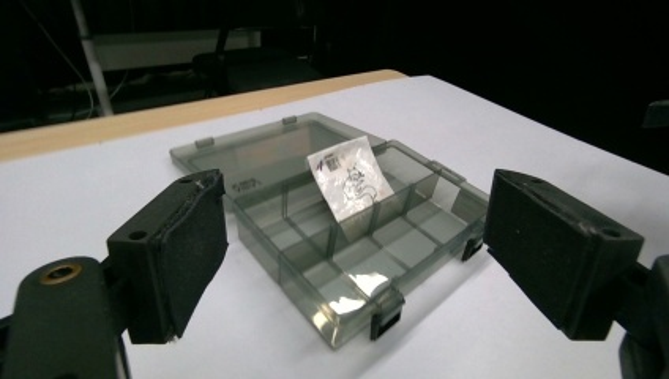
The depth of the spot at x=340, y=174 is 13 inches.
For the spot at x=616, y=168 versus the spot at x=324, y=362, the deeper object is the spot at x=616, y=168.
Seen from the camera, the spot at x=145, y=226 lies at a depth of 3 inches.
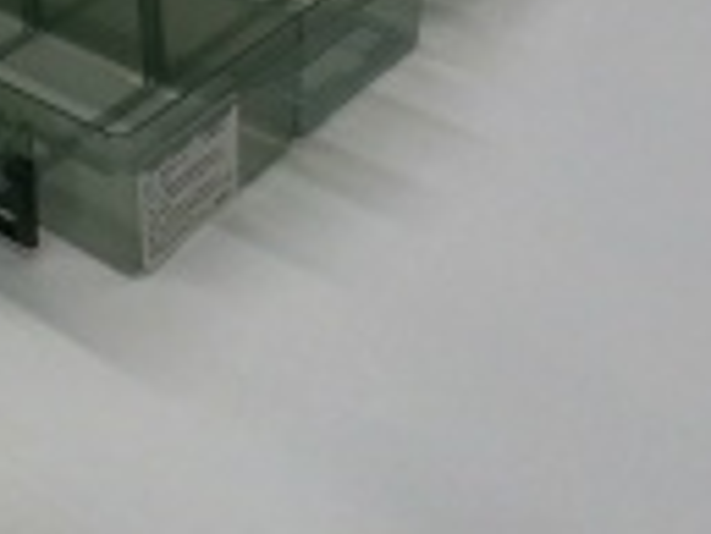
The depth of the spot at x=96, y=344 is 10 inches.
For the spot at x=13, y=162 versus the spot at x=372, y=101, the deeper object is the spot at x=372, y=101.
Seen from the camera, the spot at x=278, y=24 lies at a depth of 11 inches.
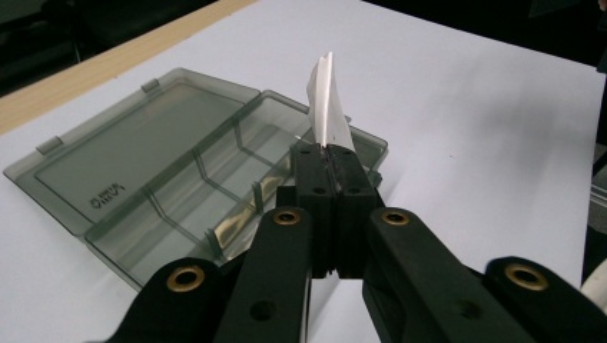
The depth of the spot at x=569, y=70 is 17 inches.
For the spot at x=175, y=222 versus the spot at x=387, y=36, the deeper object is the spot at x=387, y=36.
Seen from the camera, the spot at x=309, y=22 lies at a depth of 19 inches.
